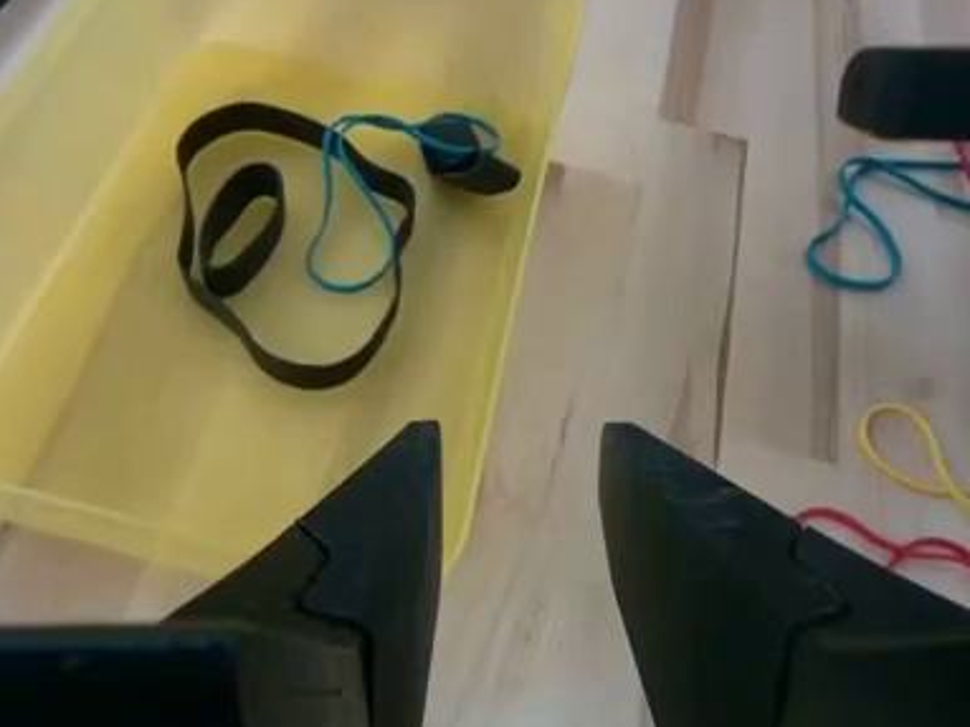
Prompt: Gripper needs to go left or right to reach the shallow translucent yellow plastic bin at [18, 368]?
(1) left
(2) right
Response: 1

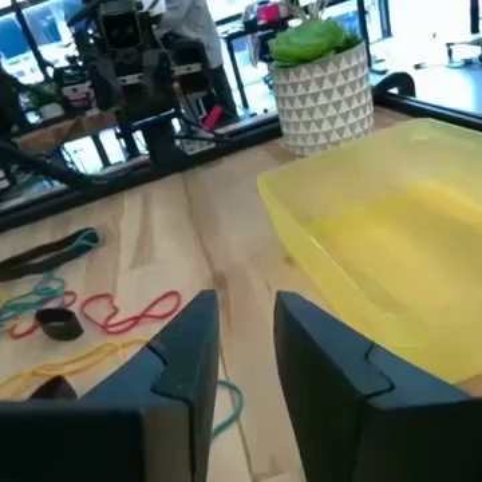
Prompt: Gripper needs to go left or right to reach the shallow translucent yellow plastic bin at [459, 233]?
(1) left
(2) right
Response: 2

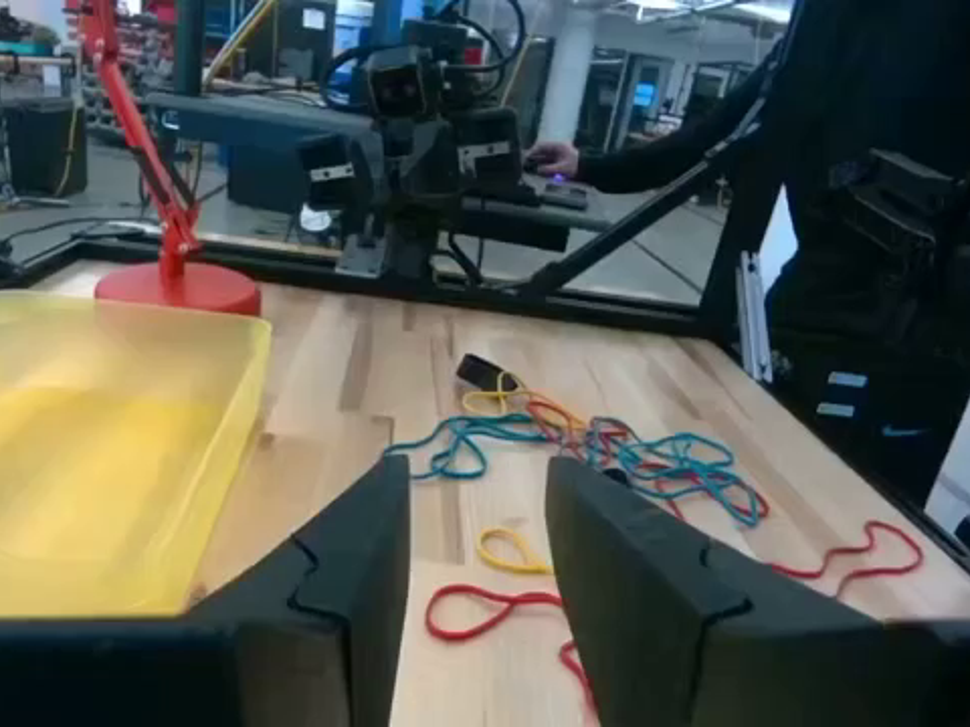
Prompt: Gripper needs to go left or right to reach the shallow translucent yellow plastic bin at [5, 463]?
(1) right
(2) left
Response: 2

